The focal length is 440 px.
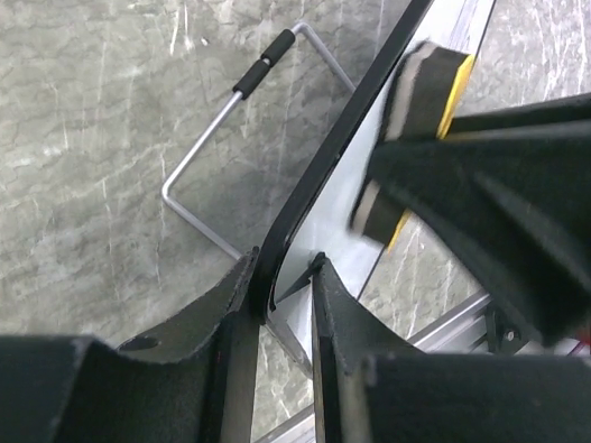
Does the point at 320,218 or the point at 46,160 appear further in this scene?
the point at 46,160

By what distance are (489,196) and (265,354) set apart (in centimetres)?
20.4

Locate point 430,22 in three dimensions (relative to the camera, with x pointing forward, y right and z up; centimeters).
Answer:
(14.1, 4.4, 6.5)

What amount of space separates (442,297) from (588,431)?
0.399 metres

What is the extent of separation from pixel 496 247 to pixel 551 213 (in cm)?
2.0

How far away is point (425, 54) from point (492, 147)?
0.037 meters

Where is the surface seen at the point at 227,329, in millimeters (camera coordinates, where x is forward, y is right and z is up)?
(85, -13, -21)

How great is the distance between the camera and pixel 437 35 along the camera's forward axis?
0.157 meters

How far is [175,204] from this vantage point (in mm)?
249

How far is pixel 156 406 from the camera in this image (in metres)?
0.047

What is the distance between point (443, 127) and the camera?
13.7cm

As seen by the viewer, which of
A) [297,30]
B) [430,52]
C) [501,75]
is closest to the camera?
[430,52]

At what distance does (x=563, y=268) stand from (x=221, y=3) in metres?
0.231

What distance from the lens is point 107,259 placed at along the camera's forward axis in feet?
0.756

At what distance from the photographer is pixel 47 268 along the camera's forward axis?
8.44 inches

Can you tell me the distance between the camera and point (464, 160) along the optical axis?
0.131 m

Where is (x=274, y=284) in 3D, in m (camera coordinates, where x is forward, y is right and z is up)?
(0.118, -0.006, -0.017)

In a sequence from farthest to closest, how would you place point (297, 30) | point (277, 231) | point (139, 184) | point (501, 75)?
point (501, 75) → point (297, 30) → point (139, 184) → point (277, 231)

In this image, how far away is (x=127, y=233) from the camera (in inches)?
9.28

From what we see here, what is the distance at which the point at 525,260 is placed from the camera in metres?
0.131

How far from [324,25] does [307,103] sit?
5.9 centimetres

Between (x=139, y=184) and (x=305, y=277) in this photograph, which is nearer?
(x=305, y=277)
